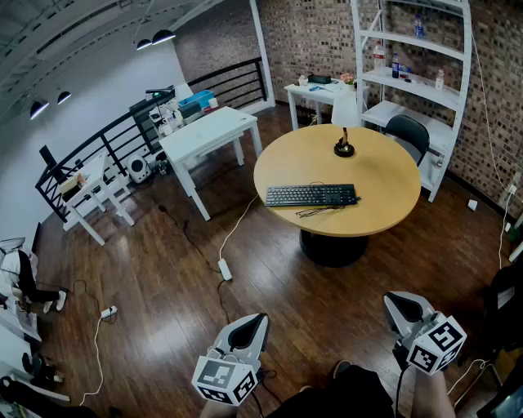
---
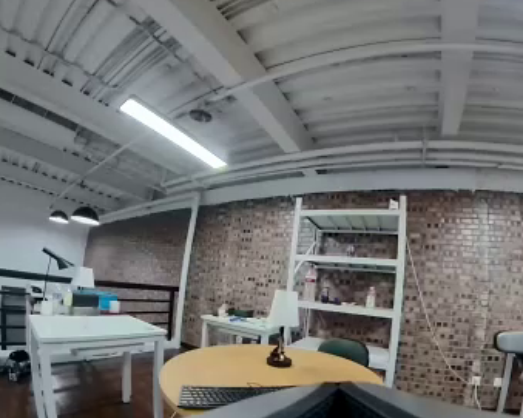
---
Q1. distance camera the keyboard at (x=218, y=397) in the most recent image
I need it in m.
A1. 0.62

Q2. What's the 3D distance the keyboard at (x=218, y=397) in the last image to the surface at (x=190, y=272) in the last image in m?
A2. 3.41

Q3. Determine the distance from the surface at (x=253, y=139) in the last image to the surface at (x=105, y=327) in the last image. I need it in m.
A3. 2.72

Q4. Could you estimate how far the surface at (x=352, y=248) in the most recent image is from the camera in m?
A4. 2.25

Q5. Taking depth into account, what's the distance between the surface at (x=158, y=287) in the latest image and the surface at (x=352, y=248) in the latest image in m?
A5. 2.95

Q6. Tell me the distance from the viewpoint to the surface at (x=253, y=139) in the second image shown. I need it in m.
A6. 3.25

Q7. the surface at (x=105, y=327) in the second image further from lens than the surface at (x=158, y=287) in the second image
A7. nope

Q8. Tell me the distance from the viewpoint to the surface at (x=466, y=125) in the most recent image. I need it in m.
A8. 1.93

